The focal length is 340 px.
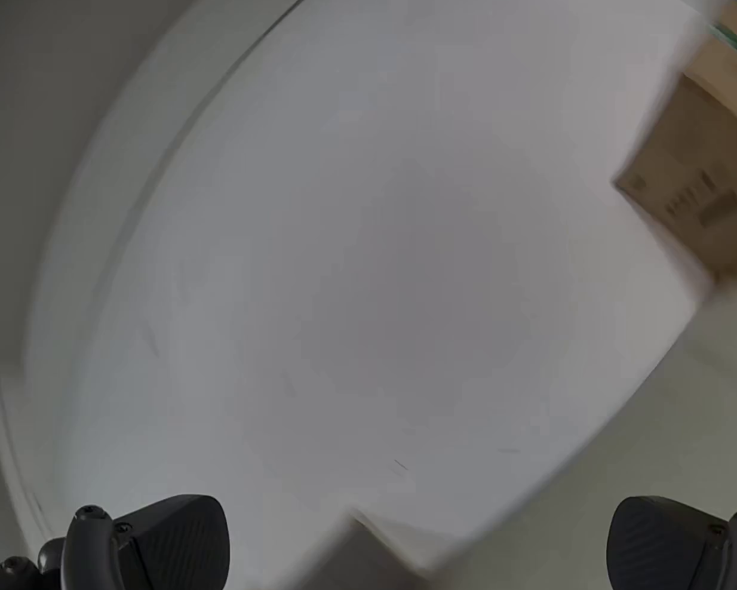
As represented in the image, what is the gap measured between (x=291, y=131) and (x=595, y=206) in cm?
132.5

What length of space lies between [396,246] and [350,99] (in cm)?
74.9

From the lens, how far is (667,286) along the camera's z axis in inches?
32.45

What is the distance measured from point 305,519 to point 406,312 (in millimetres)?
989

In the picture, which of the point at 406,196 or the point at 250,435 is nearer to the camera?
the point at 406,196

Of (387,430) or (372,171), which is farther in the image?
(372,171)

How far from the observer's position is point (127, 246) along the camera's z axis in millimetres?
2003

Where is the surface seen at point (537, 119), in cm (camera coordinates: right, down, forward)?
(59.0, -67.5, 105.6)

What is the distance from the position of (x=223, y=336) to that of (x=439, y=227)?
1065 millimetres

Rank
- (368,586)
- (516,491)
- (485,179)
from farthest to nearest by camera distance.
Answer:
(485,179) > (516,491) > (368,586)

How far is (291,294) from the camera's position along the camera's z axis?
1364 millimetres

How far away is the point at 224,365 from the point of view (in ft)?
4.83

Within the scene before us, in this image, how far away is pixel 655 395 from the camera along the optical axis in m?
0.67

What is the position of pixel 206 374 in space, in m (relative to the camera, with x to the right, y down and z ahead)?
(-0.799, 0.361, 1.520)

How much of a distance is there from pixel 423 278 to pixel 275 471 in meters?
1.02

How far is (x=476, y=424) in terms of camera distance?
1.02 m

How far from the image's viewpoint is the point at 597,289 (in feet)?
3.03

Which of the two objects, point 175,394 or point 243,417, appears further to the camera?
point 175,394

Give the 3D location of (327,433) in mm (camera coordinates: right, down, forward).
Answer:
(-168, 526, 1234)

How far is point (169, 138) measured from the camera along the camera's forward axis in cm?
196.5

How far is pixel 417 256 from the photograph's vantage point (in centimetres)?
117.6

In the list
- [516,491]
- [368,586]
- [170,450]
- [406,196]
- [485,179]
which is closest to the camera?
[368,586]

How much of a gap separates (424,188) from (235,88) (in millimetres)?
1462
